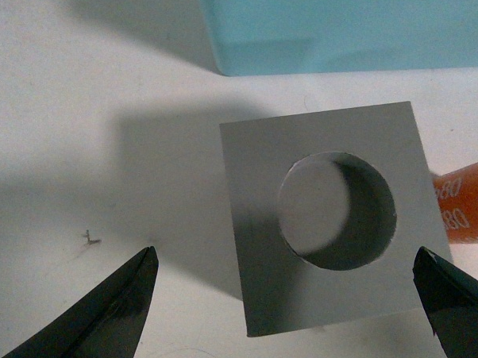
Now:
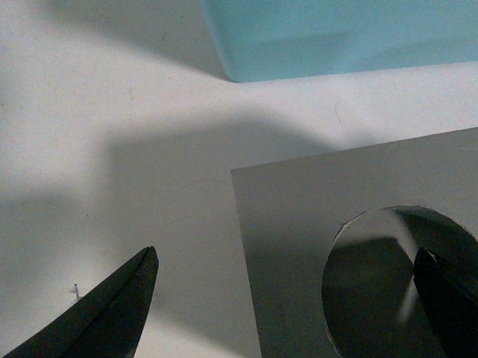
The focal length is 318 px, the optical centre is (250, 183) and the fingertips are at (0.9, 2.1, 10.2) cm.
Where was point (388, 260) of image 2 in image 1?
[328, 195]
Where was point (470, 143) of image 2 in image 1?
[381, 113]
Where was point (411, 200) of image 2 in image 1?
[340, 148]
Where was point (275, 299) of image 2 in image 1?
[247, 208]
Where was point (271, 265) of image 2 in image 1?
[245, 184]
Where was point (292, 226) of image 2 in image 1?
[259, 160]
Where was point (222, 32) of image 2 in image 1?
[216, 34]
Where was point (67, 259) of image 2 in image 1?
[81, 211]
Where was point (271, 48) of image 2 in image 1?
[254, 48]
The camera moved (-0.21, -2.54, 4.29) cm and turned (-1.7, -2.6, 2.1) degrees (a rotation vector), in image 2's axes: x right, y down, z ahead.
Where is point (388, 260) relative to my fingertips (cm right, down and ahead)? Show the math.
Match in image 1: (328, 195)
Lens distortion: small
Without the rotation = (328, 195) rotated by (1.7, 2.6, -2.1) degrees = (344, 182)
Parallax in y = 182 - 260 = -78 px
Pixels from centre = 182 - 183 = -1 px
Depth = (focal length * move down - pixels from centre * move ahead) / parallax = (318 * (-2.54) - (-1) * 4.29) / (-78) = (-807.72 - (-4.29)) / (-78) = -803.43 / (-78) = 10.3 cm
Right of the camera = (x - centre x) * depth / focal length = (388 - 250) * 10.3 / 318 = 4.5 cm
Down from the camera = (y - centre y) * depth / focal length = (260 - 183) * 10.3 / 318 = 2.5 cm
From the fingertips = (right, down, depth) - fingertips = (4.5, 2.5, 10.3) - (0.9, 2.1, 10.2) = (3.6, 0.4, 0.1) cm
Between the fingers? maybe
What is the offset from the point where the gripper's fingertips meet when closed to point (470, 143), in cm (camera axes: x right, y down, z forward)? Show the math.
Match in image 1: (381, 113)
Lens distortion: small
Without the rotation = (381, 113) rotated by (1.7, 2.6, -2.1) degrees = (396, 96)
Parallax in x = 396 - 470 = -74 px
Pixels from centre = 396 - 250 = 146 px
Depth = (focal length * move right - pixels from centre * move ahead) / parallax = (318 * (-0.21) - 146 * 4.29) / (-74) = (-66.78 - 626.34) / (-74) = -693.12 / (-74) = 9.4 cm
Right of the camera = (x - centre x) * depth / focal length = (470 - 250) * 9.4 / 318 = 6.5 cm
Down from the camera = (y - centre y) * depth / focal length = (143 - 183) * 9.4 / 318 = -1.2 cm
From the fingertips = (right, down, depth) - fingertips = (6.5, -1.2, 9.4) - (0.9, 2.1, 10.2) = (5.6, -3.3, -0.8) cm
Between the fingers? no
